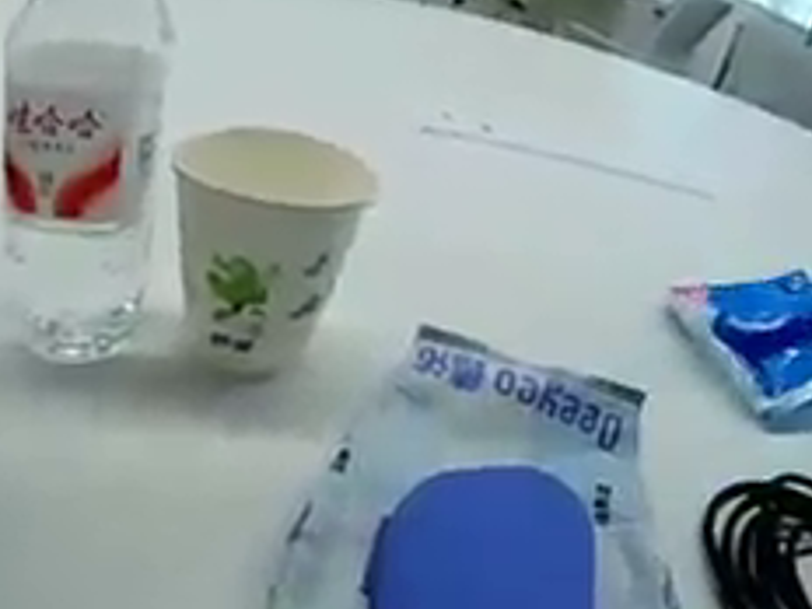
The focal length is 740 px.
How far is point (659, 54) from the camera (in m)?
2.44
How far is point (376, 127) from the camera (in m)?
0.52
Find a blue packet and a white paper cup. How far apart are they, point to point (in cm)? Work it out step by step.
Blue packet: pixel (789, 337), depth ≈ 38.4 cm
White paper cup: pixel (274, 204), depth ≈ 22.3 cm
Offset in the image plane ≈ 24.7 cm
Depth offset = 38.4 − 22.3 = 16.1 cm
Total distance = √(offset in the image plane² + depth offset²) = √(24.7² + 16.1²) = 29.5 cm
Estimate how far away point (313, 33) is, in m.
0.70
